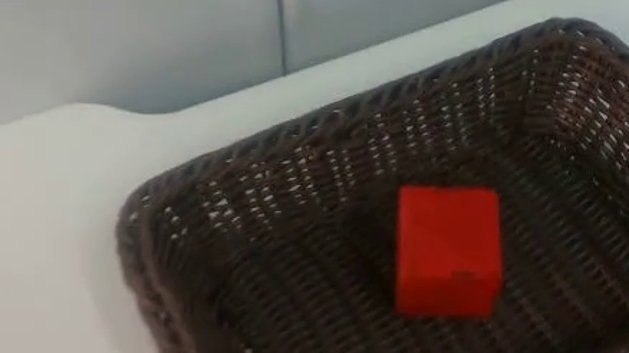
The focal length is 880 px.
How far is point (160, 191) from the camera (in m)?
0.417
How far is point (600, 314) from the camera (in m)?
0.465
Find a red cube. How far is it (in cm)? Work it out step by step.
Pixel: (450, 256)
Edges: (448, 315), (451, 188)
Span in the image = sqrt((451 - 448)**2 + (315 - 188)**2) = 127 px
Actual span ~ 6.5 cm
Depth = focal length * actual span / span in the image = 880 * 6.5 / 127 = 45.0 cm
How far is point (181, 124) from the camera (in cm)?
51.8
